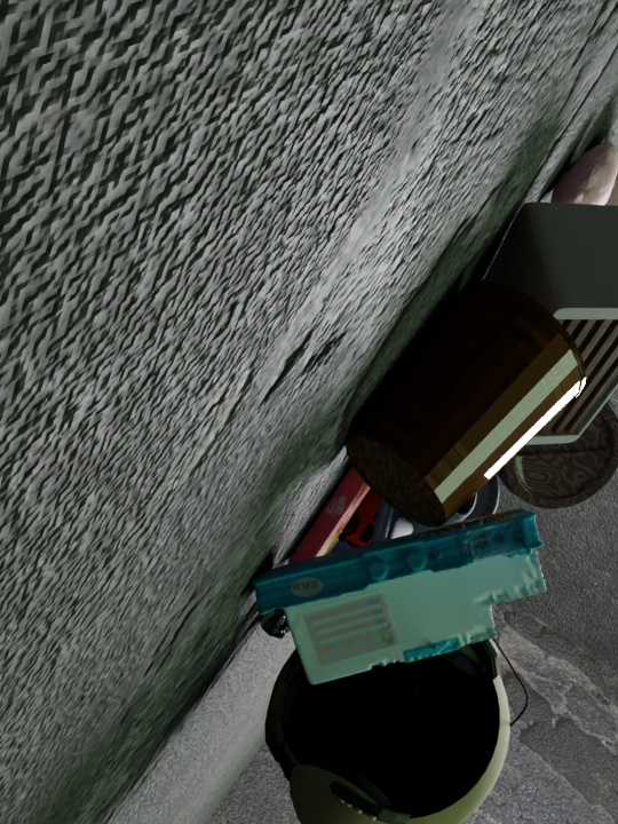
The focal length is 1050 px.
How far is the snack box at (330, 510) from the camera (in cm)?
96.5
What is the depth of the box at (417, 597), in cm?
87.4
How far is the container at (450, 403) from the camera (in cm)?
84.7
